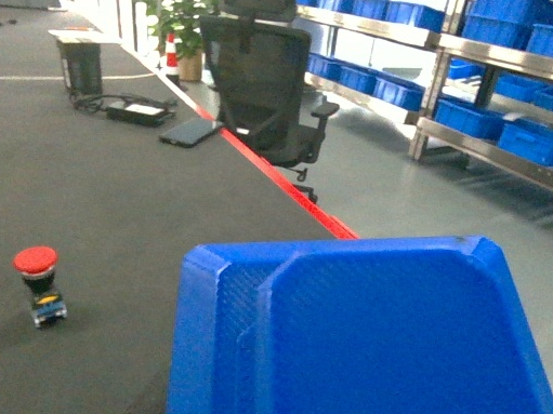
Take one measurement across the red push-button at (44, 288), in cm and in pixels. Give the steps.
Real span ≈ 8.1 cm
Edges: (30, 248), (56, 319)
Apparent span = √((56 − 30)² + (319 − 248)²) = 76 px
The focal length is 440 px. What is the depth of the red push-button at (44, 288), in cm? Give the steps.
Depth = focal length × real span / apparent span = 440 × 8.1 / 76 = 46.9 cm
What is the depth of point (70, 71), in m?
1.139
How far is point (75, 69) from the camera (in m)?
1.142
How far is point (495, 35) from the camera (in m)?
2.583
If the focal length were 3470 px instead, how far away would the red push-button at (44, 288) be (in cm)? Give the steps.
Depth = focal length × real span / apparent span = 3470 × 8.1 / 76 = 369.8 cm
